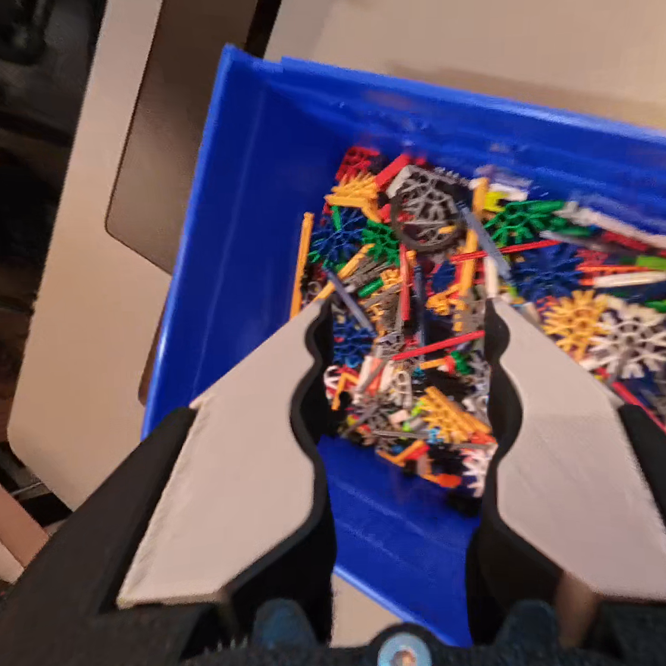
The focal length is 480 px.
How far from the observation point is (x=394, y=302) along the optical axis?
29.2 cm

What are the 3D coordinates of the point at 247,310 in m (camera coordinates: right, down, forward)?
(-0.049, -0.013, 0.311)

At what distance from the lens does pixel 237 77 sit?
25.0cm

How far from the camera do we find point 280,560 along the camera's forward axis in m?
0.067

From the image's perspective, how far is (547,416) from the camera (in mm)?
83

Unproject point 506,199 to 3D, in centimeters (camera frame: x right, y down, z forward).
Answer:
(9.7, -7.3, 25.6)

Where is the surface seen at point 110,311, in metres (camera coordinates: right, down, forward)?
(-0.192, -0.017, 0.471)

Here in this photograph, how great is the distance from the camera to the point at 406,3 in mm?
301

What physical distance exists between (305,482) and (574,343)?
0.210 meters

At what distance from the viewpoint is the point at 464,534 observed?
25.4 cm

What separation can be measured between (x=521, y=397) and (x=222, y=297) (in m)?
0.228

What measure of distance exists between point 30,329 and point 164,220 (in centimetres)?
21.5

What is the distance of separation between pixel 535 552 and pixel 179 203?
40.7cm

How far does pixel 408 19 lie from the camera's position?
0.987ft

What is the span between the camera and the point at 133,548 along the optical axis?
0.072 meters

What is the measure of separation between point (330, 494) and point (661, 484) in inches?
8.58

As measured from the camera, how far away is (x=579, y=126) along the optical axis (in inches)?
6.17
